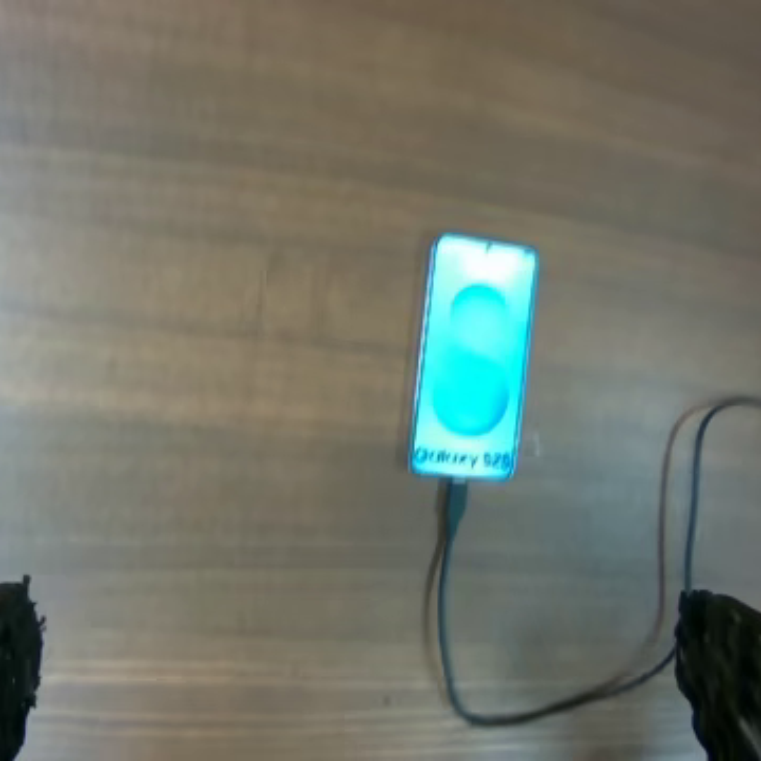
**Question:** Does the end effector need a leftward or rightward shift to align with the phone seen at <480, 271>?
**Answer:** Right!

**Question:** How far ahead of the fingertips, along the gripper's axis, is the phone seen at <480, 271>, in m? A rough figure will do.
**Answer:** About 0.34 m.

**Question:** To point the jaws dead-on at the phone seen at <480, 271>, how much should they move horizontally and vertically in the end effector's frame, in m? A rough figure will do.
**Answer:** Right 0.07 m, then down 0.05 m.

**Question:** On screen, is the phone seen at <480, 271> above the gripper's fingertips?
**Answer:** Yes.

